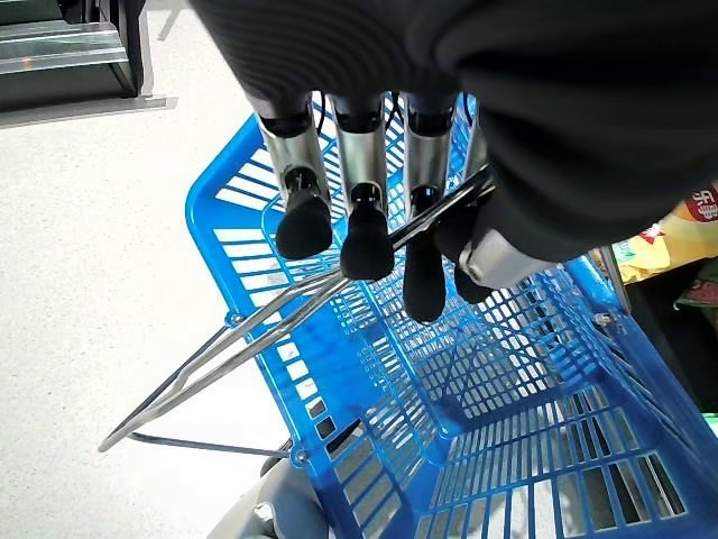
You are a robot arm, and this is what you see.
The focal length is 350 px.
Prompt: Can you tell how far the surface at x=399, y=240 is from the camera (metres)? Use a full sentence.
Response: From the viewpoint of this photo, the surface at x=399, y=240 is 0.130 metres away.

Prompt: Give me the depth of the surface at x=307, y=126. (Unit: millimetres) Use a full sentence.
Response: The surface at x=307, y=126 lies at roughly 115 millimetres from the camera.

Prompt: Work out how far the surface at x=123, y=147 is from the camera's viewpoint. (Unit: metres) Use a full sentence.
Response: The surface at x=123, y=147 lies at roughly 0.846 metres from the camera.

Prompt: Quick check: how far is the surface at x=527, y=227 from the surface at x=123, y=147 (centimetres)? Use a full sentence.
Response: The 3D distance between the surface at x=527, y=227 and the surface at x=123, y=147 comes to 104.0 centimetres.

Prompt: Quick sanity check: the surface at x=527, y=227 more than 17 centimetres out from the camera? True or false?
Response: false

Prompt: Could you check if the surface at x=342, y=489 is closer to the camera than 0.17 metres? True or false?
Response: false

